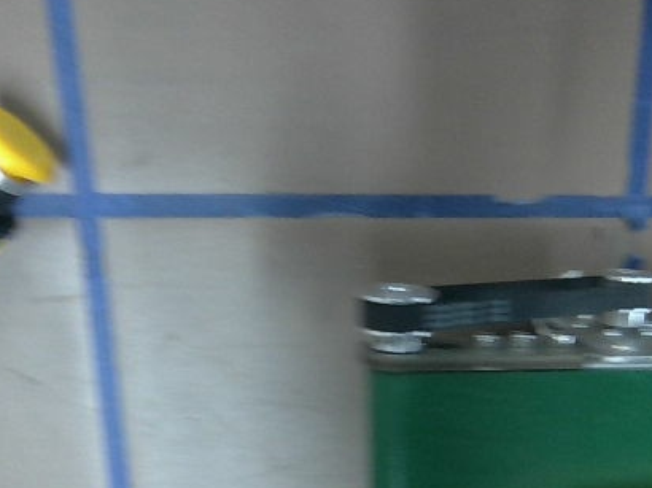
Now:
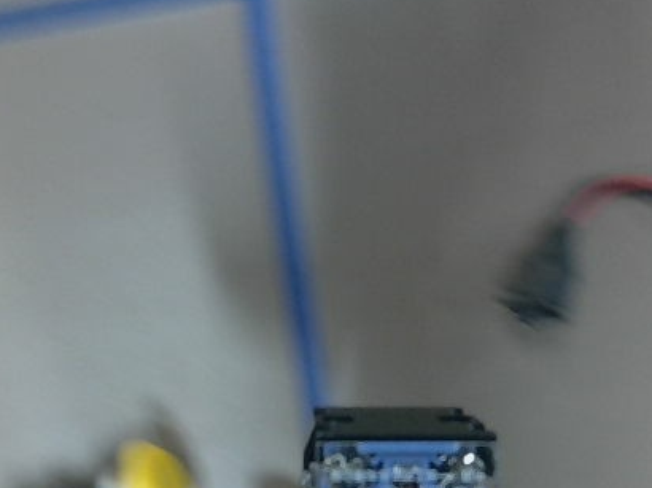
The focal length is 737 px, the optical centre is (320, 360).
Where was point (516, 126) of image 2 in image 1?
out of view
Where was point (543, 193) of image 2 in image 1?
out of view
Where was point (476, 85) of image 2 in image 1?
out of view
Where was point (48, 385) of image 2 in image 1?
out of view
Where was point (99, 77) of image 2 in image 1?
out of view
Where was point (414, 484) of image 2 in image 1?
out of view
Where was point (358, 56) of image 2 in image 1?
out of view
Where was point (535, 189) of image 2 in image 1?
out of view
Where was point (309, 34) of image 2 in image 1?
out of view
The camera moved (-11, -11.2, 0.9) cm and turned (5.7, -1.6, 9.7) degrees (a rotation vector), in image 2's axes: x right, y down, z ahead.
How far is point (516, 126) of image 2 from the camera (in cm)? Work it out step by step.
In image 1: out of view, so can't triangulate
Estimated depth ~ 26.8 cm
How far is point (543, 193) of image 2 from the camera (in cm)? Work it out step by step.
In image 1: out of view, so can't triangulate
Estimated depth ~ 27.4 cm
